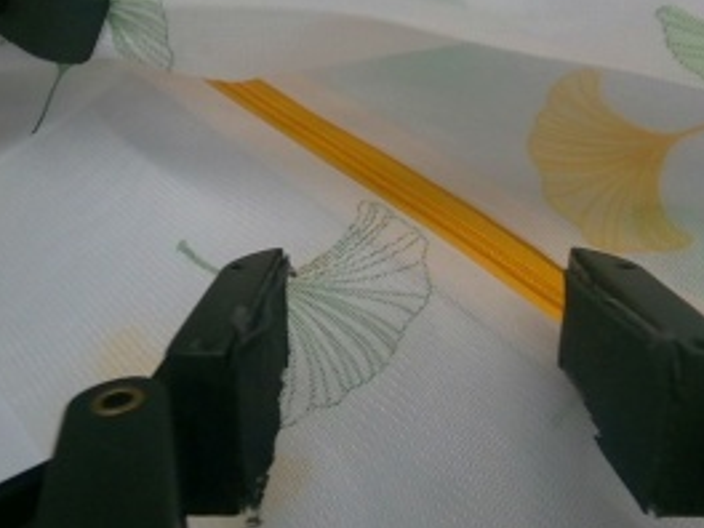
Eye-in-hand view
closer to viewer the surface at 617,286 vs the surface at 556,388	The surface at 617,286.
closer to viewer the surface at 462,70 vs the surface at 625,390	The surface at 625,390.
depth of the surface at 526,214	0.13 m.
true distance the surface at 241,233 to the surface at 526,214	0.07 m.
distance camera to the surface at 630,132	0.13 m.
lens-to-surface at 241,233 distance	0.14 m.
